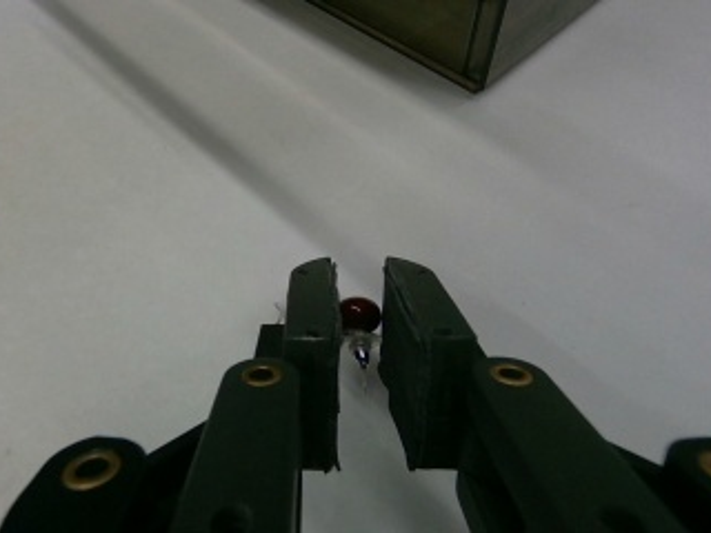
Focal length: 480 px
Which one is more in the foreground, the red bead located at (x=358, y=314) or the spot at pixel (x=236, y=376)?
The spot at pixel (x=236, y=376)
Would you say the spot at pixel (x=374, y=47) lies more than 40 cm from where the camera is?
Nope
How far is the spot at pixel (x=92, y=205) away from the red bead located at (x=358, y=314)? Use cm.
10.4 cm
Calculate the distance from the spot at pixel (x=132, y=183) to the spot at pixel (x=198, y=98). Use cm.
4.3 cm
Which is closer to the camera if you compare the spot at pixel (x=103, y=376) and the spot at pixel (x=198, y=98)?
The spot at pixel (x=103, y=376)
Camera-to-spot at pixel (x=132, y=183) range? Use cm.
15.3 cm
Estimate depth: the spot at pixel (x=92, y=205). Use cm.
14.8 cm
